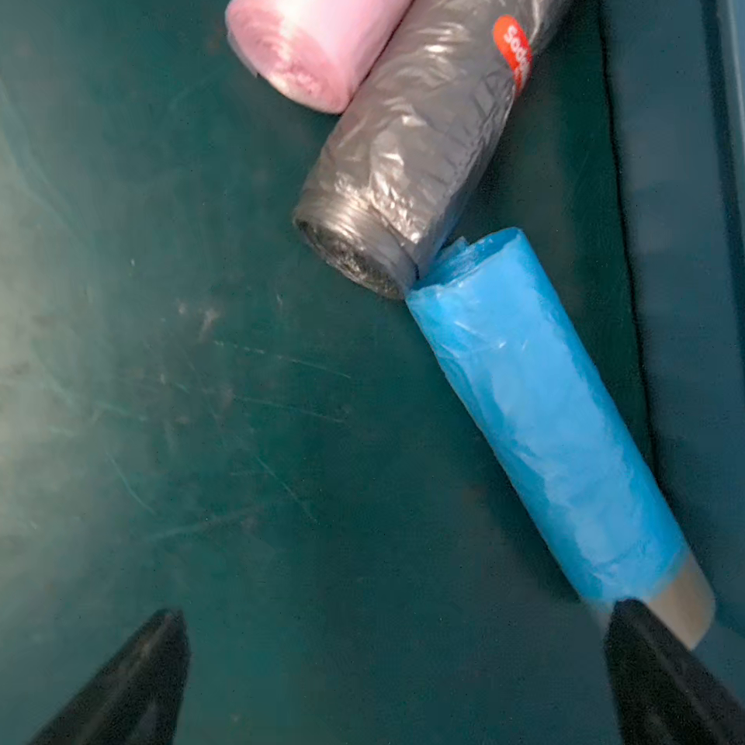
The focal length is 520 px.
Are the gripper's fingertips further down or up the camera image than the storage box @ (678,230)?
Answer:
down
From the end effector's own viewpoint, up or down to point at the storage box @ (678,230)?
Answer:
up
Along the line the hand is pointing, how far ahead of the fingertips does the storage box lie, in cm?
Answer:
about 12.8 cm
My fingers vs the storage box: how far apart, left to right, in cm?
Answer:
right: 10.6 cm
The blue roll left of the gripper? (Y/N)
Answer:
N
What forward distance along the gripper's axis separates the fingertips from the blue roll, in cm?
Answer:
about 8.2 cm
